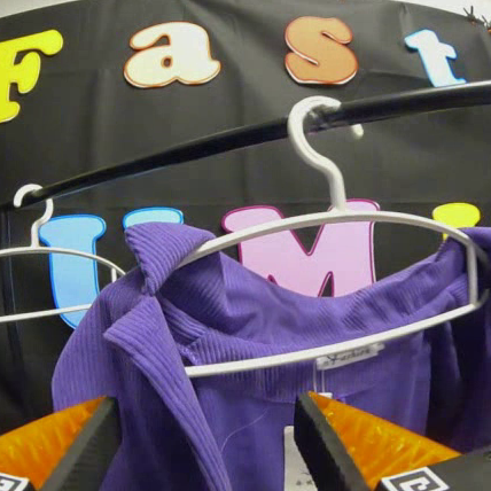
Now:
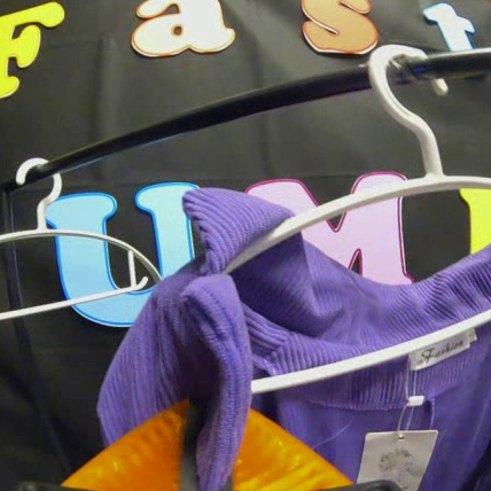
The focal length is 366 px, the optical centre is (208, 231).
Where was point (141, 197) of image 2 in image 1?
[128, 221]
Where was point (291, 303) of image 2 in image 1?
[208, 304]
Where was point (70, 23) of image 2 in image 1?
[68, 51]
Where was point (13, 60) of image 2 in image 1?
[14, 85]
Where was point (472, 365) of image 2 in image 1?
[384, 372]
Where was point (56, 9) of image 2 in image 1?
[56, 37]
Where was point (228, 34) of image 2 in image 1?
[214, 66]
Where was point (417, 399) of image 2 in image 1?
[324, 396]
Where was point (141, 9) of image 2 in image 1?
[134, 40]
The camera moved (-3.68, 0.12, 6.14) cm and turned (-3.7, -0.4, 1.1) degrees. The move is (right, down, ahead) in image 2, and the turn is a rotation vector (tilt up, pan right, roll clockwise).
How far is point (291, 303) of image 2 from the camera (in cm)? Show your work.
Same point in image 1: (208, 304)
Lens distortion: too large to triangulate
Estimated depth ≈ 17.0 cm
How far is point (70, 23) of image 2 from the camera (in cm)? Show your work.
Same point in image 1: (68, 51)
Lens distortion: too large to triangulate
Estimated depth ≈ 76.4 cm
